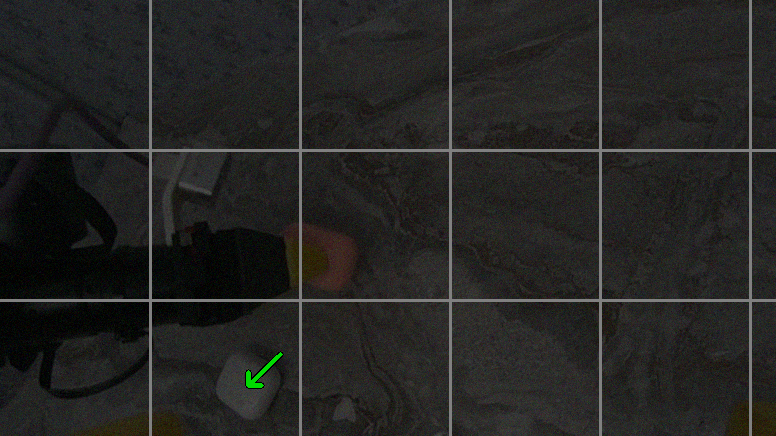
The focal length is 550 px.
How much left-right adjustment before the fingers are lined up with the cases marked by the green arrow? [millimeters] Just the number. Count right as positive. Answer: -161
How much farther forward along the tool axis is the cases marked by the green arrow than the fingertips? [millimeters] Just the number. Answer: 262
